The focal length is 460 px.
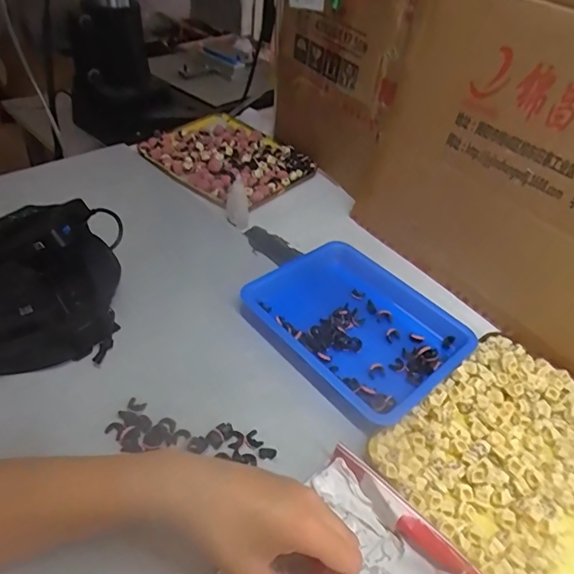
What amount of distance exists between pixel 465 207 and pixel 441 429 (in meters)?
0.26

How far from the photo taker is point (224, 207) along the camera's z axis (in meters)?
0.66

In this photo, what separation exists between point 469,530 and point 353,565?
12.4cm

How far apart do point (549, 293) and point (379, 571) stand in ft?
1.10

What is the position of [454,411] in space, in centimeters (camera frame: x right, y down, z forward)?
(16.0, 11.9, 43.4)

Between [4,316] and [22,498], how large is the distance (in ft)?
0.62

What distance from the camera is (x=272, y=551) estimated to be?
0.28 m

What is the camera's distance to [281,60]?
711 millimetres

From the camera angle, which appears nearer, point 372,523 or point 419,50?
point 372,523

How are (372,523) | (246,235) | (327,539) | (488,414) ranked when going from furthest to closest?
(246,235) > (488,414) > (372,523) > (327,539)

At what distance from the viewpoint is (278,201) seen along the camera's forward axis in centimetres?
68.5

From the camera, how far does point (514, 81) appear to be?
1.508ft

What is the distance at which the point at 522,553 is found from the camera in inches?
13.85

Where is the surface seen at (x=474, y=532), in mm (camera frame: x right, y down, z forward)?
(148, 193, 359)

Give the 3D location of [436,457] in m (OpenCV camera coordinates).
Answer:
(0.132, 0.150, 0.402)

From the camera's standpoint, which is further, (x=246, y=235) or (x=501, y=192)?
(x=246, y=235)

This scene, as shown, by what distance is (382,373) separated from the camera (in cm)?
46.8

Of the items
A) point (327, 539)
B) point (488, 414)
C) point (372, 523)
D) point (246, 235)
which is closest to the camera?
point (327, 539)

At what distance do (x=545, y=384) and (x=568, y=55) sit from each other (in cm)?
31.1

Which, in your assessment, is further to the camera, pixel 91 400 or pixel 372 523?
pixel 91 400

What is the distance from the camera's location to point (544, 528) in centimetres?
36.8

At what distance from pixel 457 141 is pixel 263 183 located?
0.961 feet

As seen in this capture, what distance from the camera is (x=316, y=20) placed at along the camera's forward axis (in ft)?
2.02
